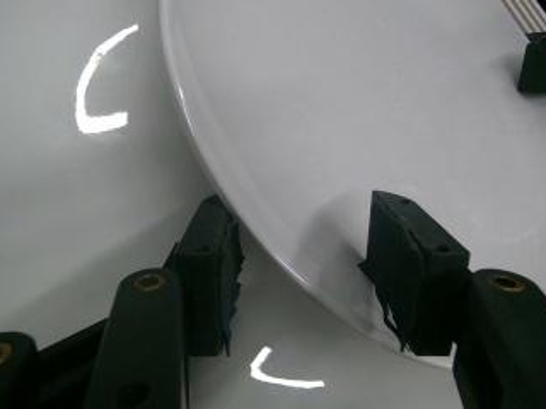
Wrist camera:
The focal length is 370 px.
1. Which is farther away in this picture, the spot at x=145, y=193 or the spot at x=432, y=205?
The spot at x=432, y=205
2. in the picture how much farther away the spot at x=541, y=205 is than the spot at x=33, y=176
7.8 cm
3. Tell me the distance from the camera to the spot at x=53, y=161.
10.1 cm
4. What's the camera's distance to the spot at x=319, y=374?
11.5 cm
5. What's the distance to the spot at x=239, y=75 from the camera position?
10.9 cm
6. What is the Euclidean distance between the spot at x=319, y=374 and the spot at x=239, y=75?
9.4 cm
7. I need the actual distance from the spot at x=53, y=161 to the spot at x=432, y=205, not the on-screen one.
13.6 cm
